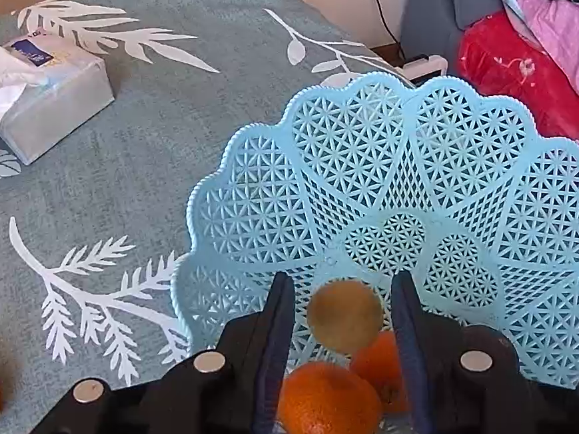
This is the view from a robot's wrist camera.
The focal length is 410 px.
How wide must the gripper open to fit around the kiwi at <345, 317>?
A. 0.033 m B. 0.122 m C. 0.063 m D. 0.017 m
A. 0.033 m
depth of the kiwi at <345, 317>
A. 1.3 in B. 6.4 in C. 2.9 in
B. 6.4 in
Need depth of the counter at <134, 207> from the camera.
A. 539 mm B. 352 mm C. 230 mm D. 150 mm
C. 230 mm
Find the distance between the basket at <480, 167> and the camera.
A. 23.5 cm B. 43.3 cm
A. 23.5 cm
